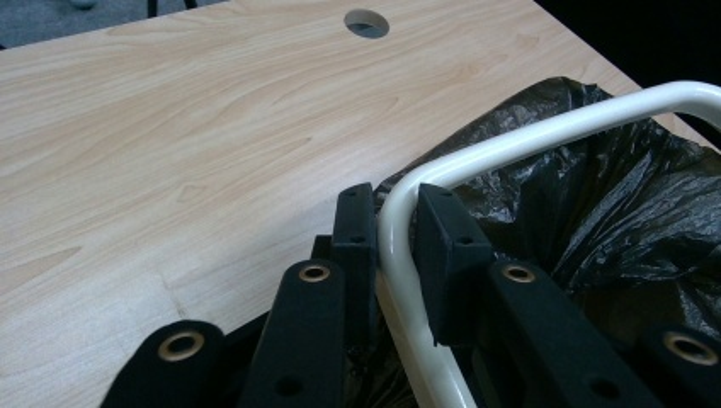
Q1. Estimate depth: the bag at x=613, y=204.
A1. about 15.7 cm

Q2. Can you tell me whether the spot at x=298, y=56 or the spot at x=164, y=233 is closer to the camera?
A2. the spot at x=164, y=233

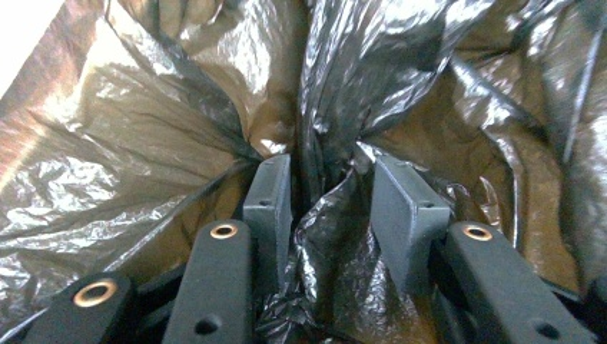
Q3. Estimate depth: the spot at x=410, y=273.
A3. about 7.7 cm

